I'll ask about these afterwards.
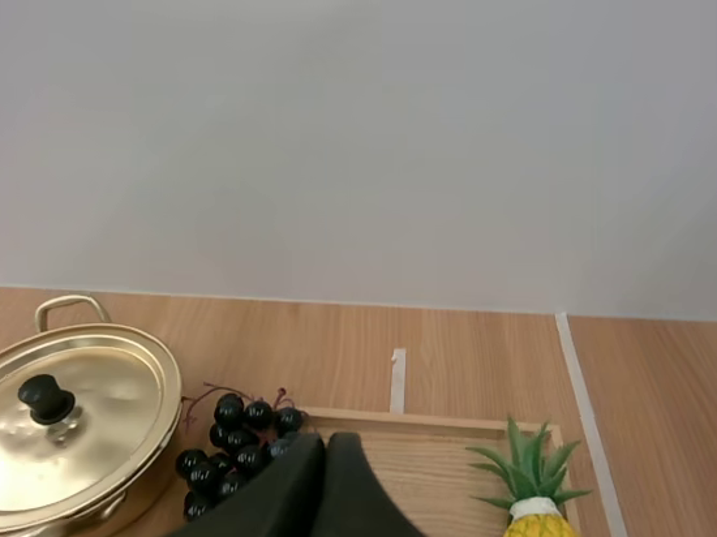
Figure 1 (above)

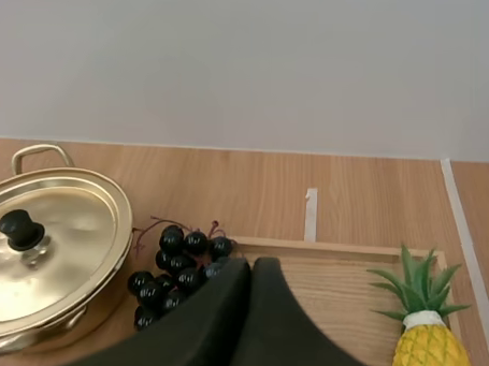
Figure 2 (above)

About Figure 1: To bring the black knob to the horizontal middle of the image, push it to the right.
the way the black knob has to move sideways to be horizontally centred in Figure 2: right.
